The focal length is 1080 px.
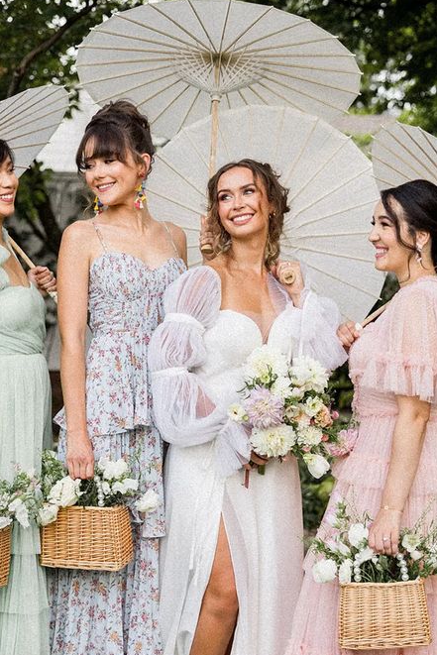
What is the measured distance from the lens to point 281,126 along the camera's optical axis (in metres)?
4.26

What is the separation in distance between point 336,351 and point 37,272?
122cm

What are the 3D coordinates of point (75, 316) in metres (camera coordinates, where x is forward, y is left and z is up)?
(3.73, 0.49, 0.04)

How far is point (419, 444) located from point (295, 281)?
29.6 inches

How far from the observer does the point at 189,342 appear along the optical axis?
3611 millimetres

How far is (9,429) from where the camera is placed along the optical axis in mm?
3764

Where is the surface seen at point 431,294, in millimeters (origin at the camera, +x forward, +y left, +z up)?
(3484, -681, 105)

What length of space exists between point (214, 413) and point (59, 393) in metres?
8.53

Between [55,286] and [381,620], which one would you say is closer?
[381,620]

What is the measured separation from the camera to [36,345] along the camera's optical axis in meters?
3.89

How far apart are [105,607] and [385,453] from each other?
1.12 meters

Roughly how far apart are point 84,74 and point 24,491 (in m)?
1.81

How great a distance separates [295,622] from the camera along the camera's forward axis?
11.9 ft

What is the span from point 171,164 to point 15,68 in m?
4.66

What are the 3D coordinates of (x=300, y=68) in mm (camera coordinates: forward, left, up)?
(4376, -332, 1046)

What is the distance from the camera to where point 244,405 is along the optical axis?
3.49 meters

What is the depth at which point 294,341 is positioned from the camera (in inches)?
147

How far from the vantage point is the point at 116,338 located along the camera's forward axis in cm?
379

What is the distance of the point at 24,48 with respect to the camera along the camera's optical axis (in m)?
8.93
